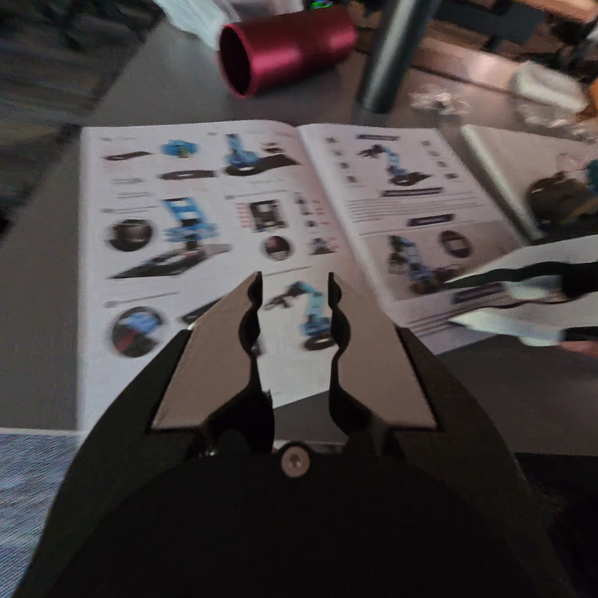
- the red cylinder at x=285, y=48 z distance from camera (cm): 28.5
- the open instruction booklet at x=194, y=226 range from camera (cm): 21.1
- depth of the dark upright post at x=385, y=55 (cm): 29.9
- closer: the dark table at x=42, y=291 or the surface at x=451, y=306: dark table at x=42, y=291
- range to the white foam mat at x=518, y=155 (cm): 36.3
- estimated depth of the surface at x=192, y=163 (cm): 24.2
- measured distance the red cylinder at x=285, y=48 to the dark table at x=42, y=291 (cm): 34.0
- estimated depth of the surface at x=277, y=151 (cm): 27.1
